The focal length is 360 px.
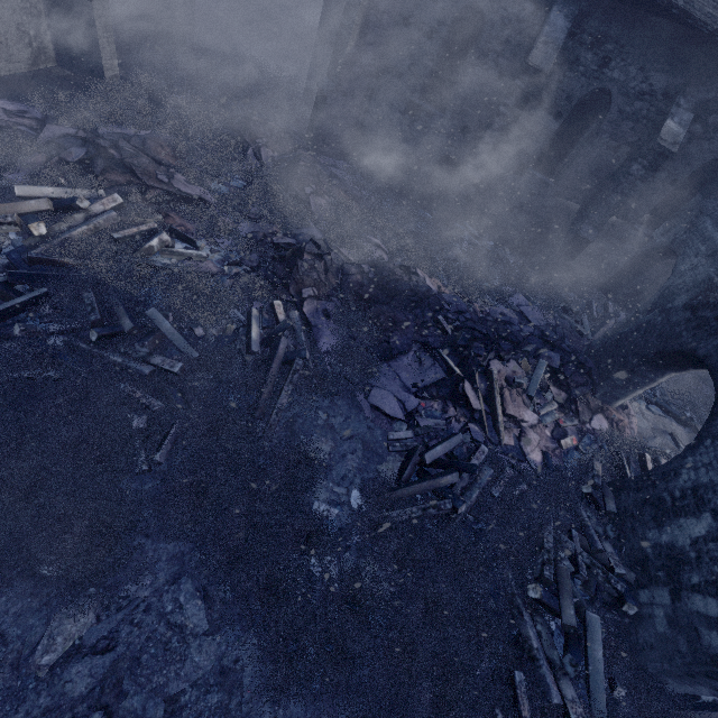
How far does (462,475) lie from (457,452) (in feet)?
1.52

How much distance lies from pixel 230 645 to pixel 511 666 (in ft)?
13.2

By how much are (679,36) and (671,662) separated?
1393 centimetres

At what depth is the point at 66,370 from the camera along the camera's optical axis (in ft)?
17.7

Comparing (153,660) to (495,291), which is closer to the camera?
(153,660)

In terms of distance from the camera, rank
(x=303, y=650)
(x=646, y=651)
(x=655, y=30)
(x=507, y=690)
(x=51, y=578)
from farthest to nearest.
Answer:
1. (x=655, y=30)
2. (x=646, y=651)
3. (x=507, y=690)
4. (x=303, y=650)
5. (x=51, y=578)

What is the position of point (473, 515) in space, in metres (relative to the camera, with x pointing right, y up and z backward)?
(2.12, -2.89, -6.63)

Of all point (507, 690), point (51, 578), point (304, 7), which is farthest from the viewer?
point (304, 7)

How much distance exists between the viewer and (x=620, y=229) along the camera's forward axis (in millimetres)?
12742

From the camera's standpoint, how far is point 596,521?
7.32 meters

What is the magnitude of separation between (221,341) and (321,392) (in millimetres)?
2119

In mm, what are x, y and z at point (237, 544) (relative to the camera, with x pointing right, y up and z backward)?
(-1665, -2539, -4910)

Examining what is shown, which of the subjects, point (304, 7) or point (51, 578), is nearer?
point (51, 578)

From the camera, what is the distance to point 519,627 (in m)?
5.55

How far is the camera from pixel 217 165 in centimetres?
993

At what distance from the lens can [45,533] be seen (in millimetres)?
4277

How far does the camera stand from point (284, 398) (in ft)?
21.0

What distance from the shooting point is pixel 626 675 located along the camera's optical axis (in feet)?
18.7

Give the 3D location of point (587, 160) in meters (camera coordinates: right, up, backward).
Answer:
(7.37, 6.39, -11.59)

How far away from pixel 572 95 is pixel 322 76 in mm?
8838

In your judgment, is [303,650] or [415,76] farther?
[415,76]

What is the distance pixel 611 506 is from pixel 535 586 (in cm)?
291

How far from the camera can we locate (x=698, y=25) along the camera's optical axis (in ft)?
28.6
